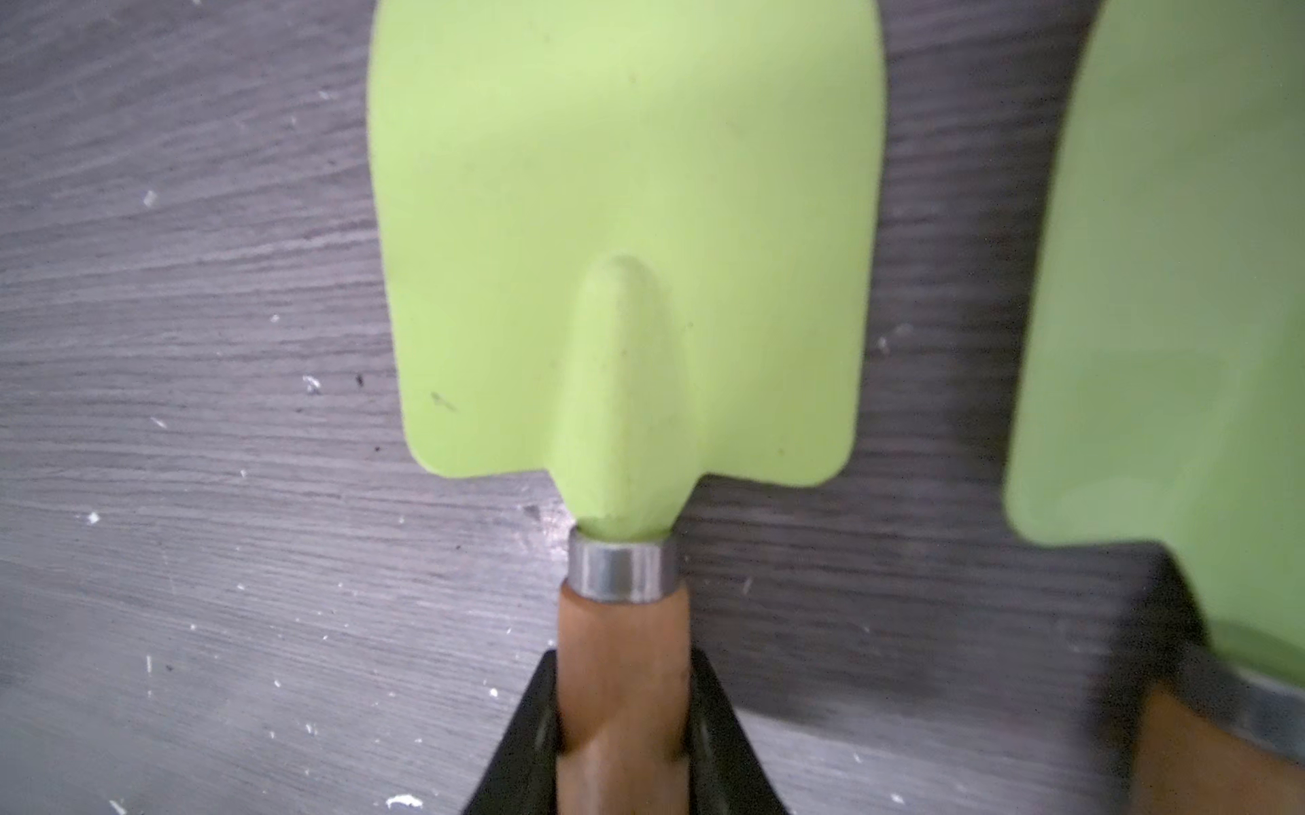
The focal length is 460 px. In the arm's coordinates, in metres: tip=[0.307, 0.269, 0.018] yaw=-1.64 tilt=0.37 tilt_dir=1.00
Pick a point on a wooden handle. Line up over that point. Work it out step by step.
Wooden handle: at (622, 643)
Spot straight below the gripper: (631, 670)
Offset right in the picture ≈ 0.005 m
Offset up in the picture ≈ 0.023 m
Picture right, in the arm's axes = (cos(yaw), sin(yaw)) = (cos(-1.64), sin(-1.64)) = (-0.069, -0.998)
Picture up, in the arm's axes = (-sin(yaw), cos(yaw)) = (0.998, -0.069)
Move = offset right × picture right + offset up × picture up = 0.005 × (-0.069, -0.998) + 0.023 × (0.998, -0.069) = (0.023, -0.007) m
New position = tip + move = (0.307, 0.269) + (0.023, -0.007) = (0.330, 0.262) m
Distance to move = √(0.023² + (-0.007)²) = 0.024 m
Lined up already (within 0.02 m)? 0.024 ≥ 0.02, so no
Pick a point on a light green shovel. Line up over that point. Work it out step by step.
Light green shovel: at (627, 159)
Spot straight below the gripper: (631, 670)
Offset right in the picture ≈ 0.001 m
Offset up in the picture ≈ 0.089 m
Picture right, in the arm's axes = (cos(yaw), sin(yaw)) = (cos(-1.64), sin(-1.64)) = (-0.069, -0.998)
Picture up, in the arm's axes = (-sin(yaw), cos(yaw)) = (0.998, -0.069)
Move = offset right × picture right + offset up × picture up = 0.001 × (-0.069, -0.998) + 0.089 × (0.998, -0.069) = (0.089, -0.007) m
New position = tip + move = (0.307, 0.269) + (0.089, -0.007) = (0.396, 0.262) m
Distance to move = √(0.089² + (-0.007)²) = 0.089 m
Lined up already (within 0.02 m)? 0.089 ≥ 0.02, so no
